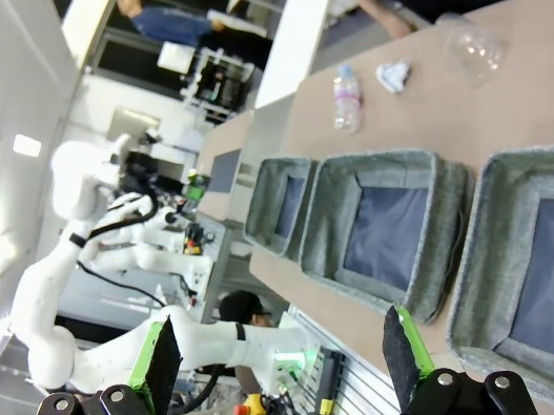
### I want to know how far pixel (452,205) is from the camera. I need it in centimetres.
roughly 45.8 centimetres

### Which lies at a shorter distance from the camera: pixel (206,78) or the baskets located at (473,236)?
the baskets located at (473,236)

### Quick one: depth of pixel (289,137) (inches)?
roughly 43.5 inches

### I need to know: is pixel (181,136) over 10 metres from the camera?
no

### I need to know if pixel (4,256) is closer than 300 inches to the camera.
yes

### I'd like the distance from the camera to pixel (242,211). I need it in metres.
roughly 1.891 metres

